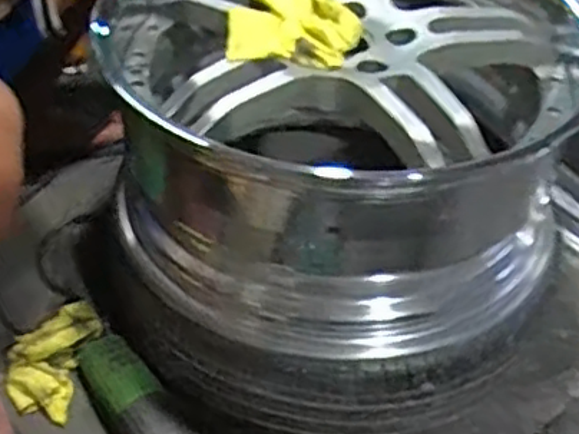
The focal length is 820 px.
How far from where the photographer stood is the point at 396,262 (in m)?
0.756

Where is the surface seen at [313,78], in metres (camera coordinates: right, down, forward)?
(0.022, -0.131, 0.774)

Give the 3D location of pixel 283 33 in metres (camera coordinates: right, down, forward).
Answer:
(-0.006, -0.186, 0.827)

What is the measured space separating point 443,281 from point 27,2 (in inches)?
20.62

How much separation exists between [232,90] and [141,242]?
0.244 metres

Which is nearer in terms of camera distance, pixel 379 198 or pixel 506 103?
pixel 379 198

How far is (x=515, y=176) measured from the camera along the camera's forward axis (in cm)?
73.8

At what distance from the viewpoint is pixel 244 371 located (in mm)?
822

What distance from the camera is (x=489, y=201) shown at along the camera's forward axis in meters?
0.747

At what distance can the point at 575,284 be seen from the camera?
1.086 meters

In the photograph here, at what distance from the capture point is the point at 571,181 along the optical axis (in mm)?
1098

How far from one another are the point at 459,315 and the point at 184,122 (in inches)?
12.57

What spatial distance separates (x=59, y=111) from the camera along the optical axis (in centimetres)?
116.1

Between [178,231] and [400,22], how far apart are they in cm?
32.1

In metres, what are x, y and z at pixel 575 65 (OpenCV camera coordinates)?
(0.279, -0.149, 0.822)

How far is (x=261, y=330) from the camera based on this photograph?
853 millimetres

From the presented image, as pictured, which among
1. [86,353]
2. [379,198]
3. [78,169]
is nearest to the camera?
[379,198]

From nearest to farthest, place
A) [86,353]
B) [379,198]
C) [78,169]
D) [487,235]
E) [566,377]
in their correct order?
[379,198]
[487,235]
[86,353]
[566,377]
[78,169]

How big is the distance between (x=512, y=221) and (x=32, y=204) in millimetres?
782

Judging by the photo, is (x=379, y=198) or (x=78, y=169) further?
(x=78, y=169)

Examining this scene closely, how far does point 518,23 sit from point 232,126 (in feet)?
1.051

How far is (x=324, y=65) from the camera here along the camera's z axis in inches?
30.73

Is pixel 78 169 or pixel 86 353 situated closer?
pixel 86 353
